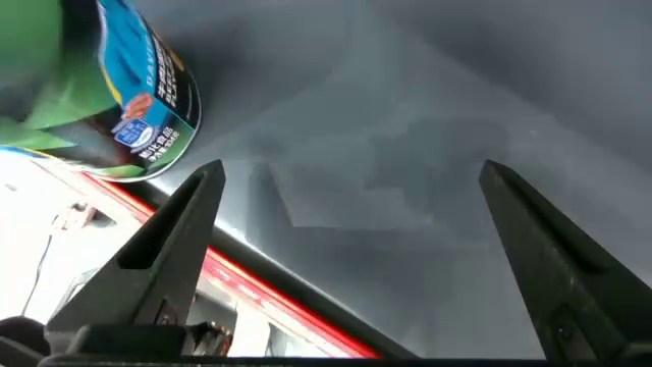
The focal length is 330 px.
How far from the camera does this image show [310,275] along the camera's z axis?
0.154 m

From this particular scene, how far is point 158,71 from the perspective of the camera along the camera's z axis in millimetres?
125

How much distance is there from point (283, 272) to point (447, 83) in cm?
12.7

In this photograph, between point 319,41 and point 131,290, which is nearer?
point 131,290

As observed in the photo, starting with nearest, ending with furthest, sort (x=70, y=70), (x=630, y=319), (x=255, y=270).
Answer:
(x=630, y=319)
(x=70, y=70)
(x=255, y=270)

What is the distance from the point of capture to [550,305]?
8.5 cm

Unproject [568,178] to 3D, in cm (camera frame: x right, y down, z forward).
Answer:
(12.3, -0.3, 17.0)

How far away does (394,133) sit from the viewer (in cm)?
16.9

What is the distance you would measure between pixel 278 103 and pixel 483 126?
0.106m

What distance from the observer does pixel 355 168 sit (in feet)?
0.541

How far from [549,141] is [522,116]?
1.9 cm

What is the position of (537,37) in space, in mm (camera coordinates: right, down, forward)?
(115, -80, 182)

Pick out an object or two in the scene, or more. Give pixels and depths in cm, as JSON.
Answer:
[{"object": "green can", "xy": [122, 102], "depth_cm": 11.2}]

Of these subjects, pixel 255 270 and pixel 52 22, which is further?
pixel 255 270

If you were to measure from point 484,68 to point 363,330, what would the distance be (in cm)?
14.7

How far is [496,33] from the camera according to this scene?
0.595ft

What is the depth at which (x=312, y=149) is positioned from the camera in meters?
0.165

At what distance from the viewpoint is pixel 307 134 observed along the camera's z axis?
0.167 meters
